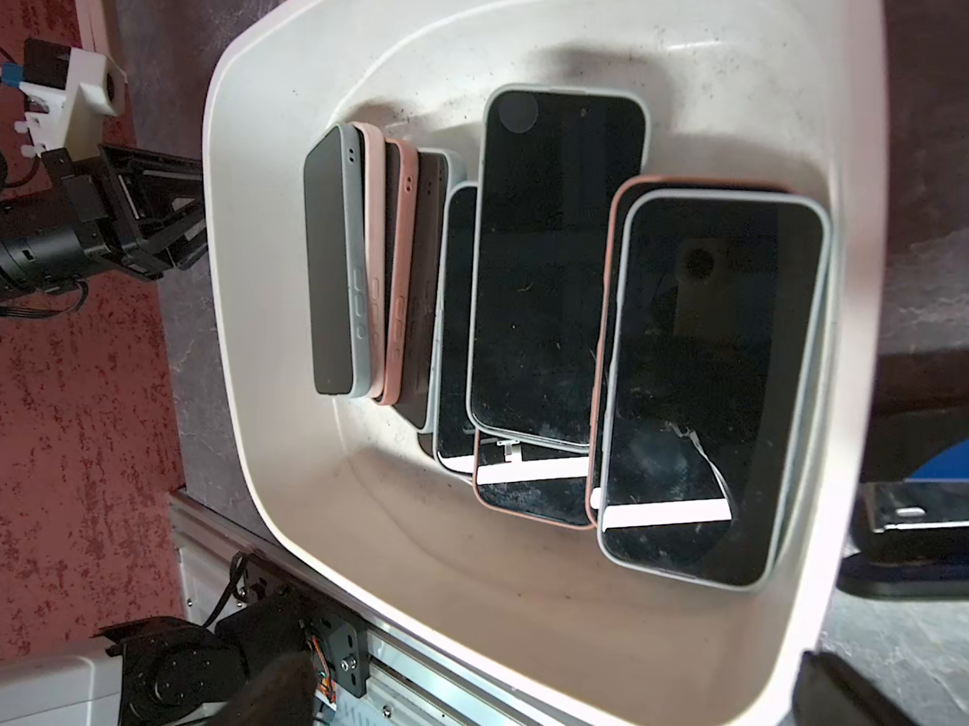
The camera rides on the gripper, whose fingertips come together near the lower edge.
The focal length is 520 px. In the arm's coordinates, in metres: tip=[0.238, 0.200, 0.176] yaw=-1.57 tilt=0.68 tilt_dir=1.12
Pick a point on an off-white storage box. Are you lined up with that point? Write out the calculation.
Off-white storage box: pixel (850, 260)
Spot straight below the gripper: (764, 471)
Gap right in the picture ≈ 0.030 m
Gap up in the picture ≈ 0.074 m
Picture right, in the arm's axes = (cos(yaw), sin(yaw)) = (cos(-1.57), sin(-1.57)) = (0.001, -1.000)
Picture up, in the arm's axes = (-sin(yaw), cos(yaw)) = (1.000, 0.001)
Move = gap right * picture right + gap up * picture up = 0.030 * (0.001, -1.000) + 0.074 * (1.000, 0.001) = (0.074, -0.030) m
Goal = tip + move = (0.238, 0.200) + (0.074, -0.030) = (0.312, 0.170) m
Distance to move = sqrt(0.074^2 + (-0.030)^2) = 0.080 m
Lined up (within 0.02 m)? 0.080 >= 0.02, so no
